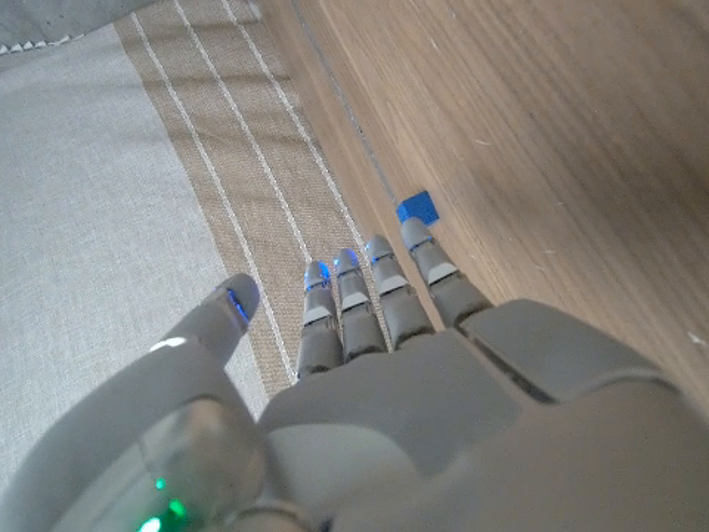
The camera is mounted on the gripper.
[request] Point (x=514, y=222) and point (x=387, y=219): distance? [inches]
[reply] 9.8 inches
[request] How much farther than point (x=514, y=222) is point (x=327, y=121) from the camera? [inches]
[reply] 14.5 inches
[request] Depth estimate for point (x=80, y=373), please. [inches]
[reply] 23.8 inches
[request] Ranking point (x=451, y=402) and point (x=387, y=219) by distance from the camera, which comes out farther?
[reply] Point (x=387, y=219)
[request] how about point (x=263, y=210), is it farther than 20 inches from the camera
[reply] Yes
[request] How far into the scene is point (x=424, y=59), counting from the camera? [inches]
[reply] 8.8 inches
